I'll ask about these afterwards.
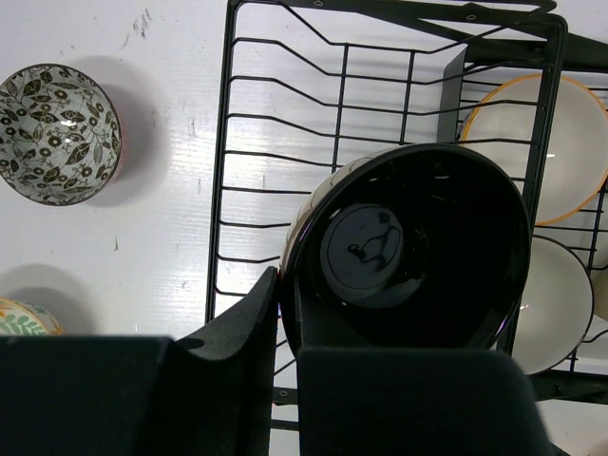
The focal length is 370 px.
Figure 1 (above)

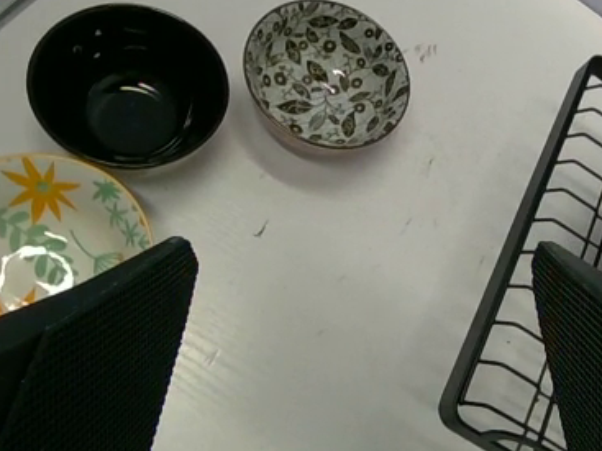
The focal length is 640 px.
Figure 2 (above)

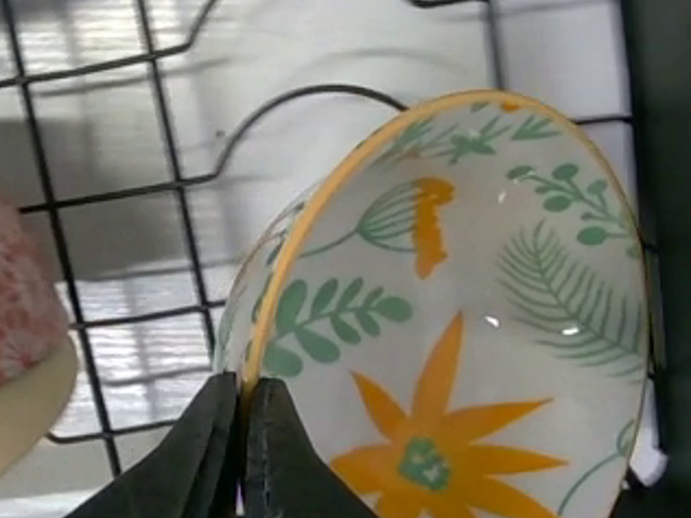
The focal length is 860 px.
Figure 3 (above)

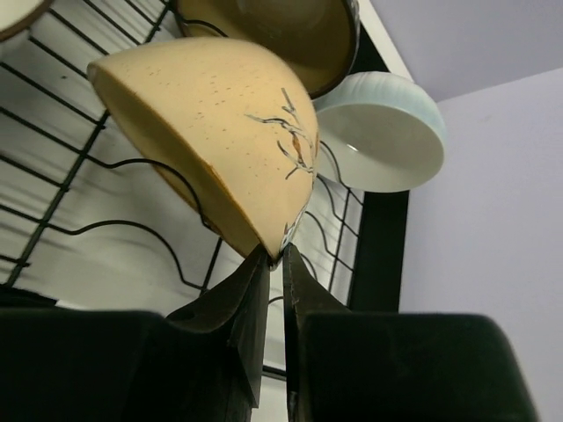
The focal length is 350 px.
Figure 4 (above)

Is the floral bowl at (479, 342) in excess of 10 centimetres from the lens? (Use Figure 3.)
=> Yes
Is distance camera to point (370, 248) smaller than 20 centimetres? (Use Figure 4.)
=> No
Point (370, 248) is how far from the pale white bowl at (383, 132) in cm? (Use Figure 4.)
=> 12.0
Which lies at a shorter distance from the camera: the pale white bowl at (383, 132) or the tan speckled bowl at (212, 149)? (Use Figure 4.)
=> tan speckled bowl
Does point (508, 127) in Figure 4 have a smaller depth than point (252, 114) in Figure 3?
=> No
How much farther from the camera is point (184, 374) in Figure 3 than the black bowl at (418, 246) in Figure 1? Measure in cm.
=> 7.5
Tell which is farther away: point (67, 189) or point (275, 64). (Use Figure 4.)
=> point (67, 189)
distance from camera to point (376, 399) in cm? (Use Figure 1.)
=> 3.1
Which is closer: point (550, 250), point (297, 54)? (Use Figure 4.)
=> point (297, 54)
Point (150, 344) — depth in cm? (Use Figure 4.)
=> 4.3
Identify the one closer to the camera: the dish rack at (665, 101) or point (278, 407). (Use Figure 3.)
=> point (278, 407)
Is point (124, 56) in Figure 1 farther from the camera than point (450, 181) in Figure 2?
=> No
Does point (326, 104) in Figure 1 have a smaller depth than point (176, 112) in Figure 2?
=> Yes
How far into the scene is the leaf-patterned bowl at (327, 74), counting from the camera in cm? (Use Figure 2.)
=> 48.3
